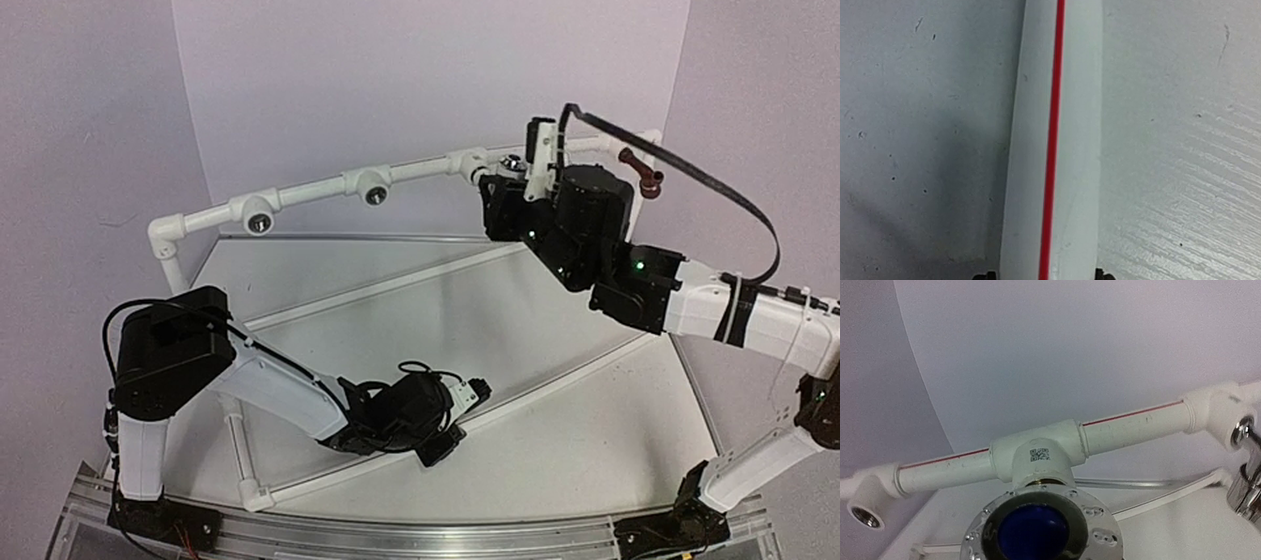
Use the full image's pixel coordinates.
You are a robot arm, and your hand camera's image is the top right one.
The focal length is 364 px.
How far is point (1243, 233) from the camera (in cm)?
9.8
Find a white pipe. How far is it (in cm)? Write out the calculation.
Location: (1071, 67)
Edge pixels: (1014, 107), (1101, 114)
Apparent size = sqrt((1101 - 1014)^2 + (114 - 107)^2) = 87 px
Real size ≈ 2.8 cm
Distance from the camera = focal length * real size / apparent size = 364 * 2.8 / 87 = 11.7 cm
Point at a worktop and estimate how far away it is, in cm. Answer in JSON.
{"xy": [1247, 176], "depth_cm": 10.4}
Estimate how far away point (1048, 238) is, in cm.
9.2
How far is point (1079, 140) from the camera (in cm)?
10.6
